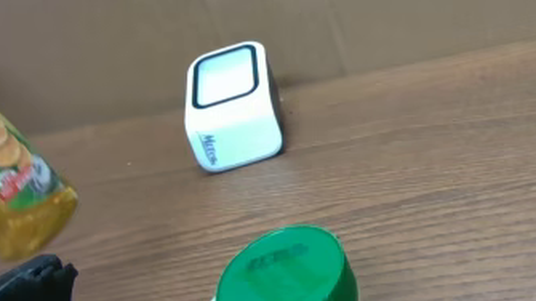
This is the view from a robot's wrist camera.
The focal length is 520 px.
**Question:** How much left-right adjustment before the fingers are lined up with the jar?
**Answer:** left 2.7 centimeters

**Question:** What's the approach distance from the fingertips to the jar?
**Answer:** 10.5 centimeters

